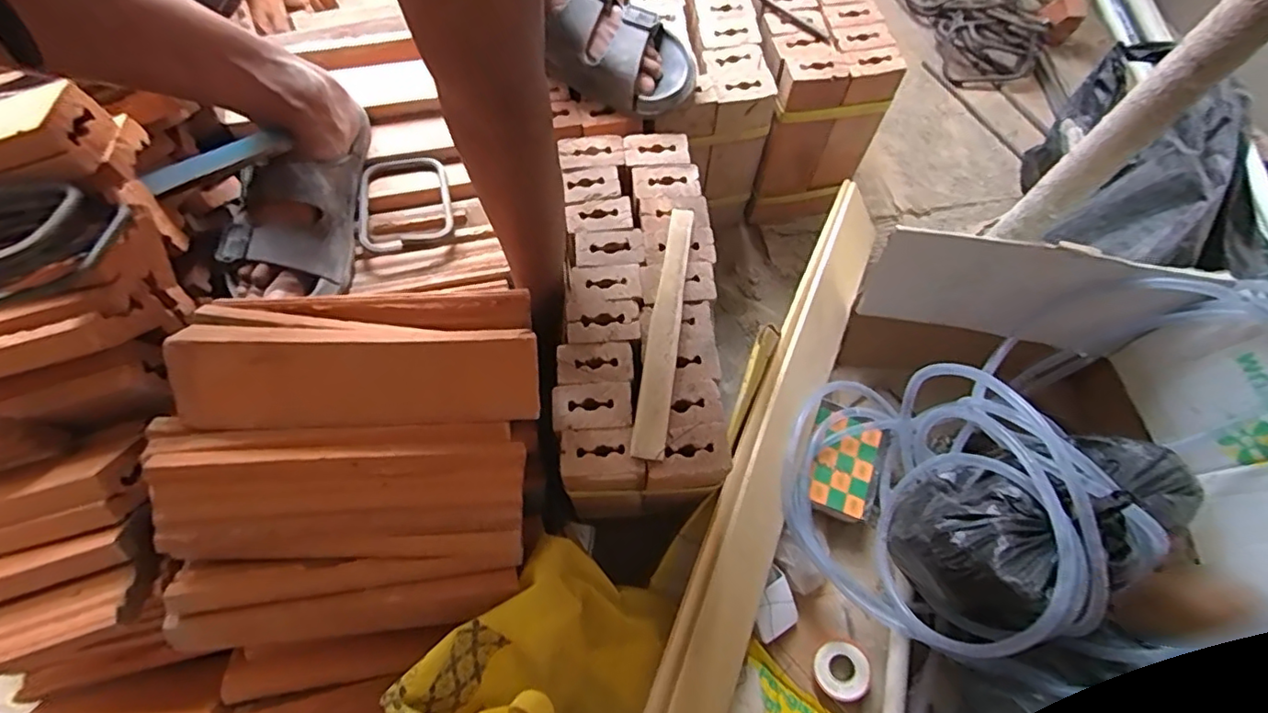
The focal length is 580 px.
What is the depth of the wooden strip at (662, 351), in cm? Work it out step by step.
Endpoints: (678, 210), (645, 460)
Real span: about 21.6 cm
Apparent span = sqrt((678 - 645)^2 + (460 - 210)^2) = 252 px
Depth = focal length * real span / apparent span = 580 * 21.6 / 252 = 49.7 cm
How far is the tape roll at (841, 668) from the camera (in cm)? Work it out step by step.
Endpoints: (841, 640), (841, 702)
Real span: about 6.3 cm
Apparent span = 702 - 640 = 62 px
Depth = focal length * real span / apparent span = 580 * 6.3 / 62 = 58.9 cm
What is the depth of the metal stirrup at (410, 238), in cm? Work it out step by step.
Endpoints: (357, 211), (454, 211)
Real span: about 9.7 cm
Apparent span = 454 - 357 = 97 px
Depth = focal length * real span / apparent span = 580 * 9.7 / 97 = 58.0 cm
